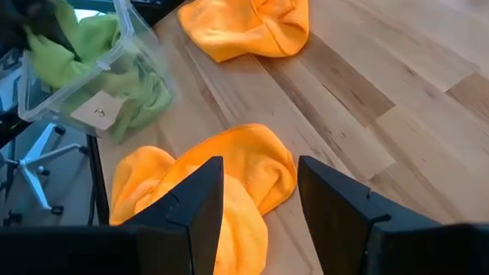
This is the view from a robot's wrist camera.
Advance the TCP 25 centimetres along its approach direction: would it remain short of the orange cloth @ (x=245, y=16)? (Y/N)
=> Y.
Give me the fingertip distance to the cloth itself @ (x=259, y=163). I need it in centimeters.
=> 23.4 centimetres.
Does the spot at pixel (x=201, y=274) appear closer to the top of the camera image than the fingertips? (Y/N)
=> N.
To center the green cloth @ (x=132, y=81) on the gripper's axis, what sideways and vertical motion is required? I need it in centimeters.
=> 16.7 centimetres left / 3.6 centimetres down.
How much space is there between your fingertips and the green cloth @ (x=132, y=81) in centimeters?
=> 35.1 centimetres.
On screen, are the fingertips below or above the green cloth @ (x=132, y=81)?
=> Below.
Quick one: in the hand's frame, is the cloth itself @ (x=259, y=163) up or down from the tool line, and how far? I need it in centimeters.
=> 11.3 centimetres down.
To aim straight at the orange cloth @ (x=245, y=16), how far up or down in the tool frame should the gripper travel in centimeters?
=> 5.3 centimetres up.
